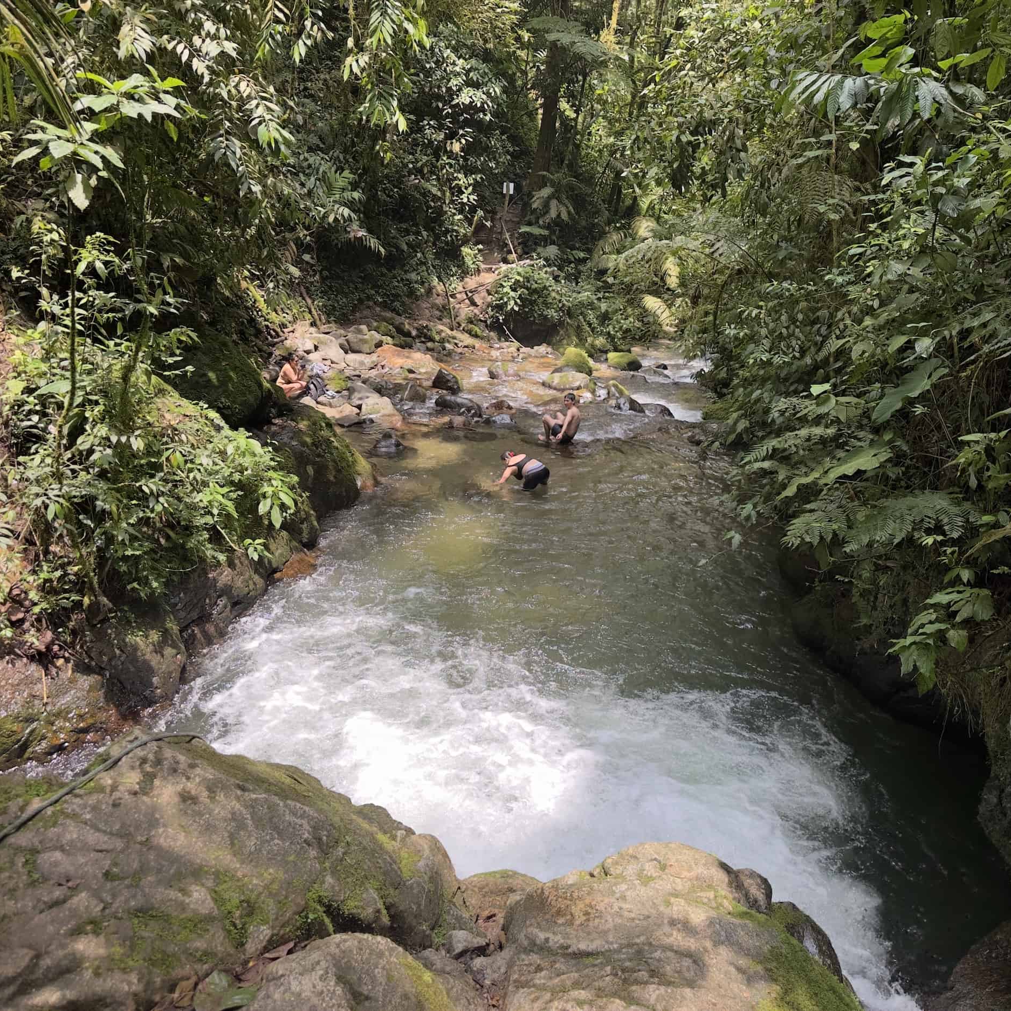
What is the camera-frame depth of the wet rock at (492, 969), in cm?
253.1
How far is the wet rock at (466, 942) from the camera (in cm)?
267.2
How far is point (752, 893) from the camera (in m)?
3.141
